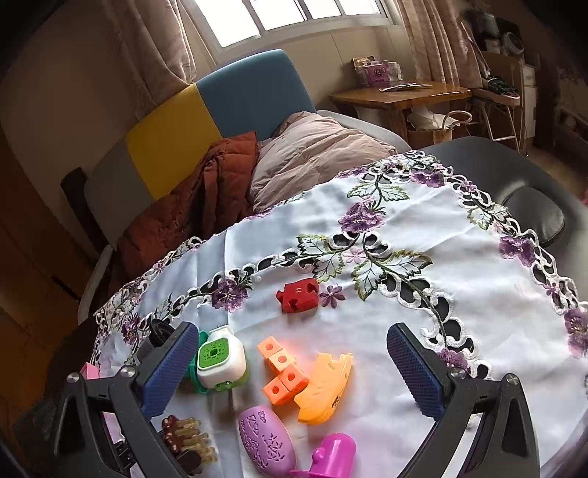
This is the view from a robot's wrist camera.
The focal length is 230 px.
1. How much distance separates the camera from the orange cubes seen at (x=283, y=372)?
18.4 centimeters
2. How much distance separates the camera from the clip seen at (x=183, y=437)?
16.3 centimeters
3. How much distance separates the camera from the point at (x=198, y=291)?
32.3 centimeters
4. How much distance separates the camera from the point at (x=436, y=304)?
18.7 centimeters
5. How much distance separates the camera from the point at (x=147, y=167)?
72.5 centimeters
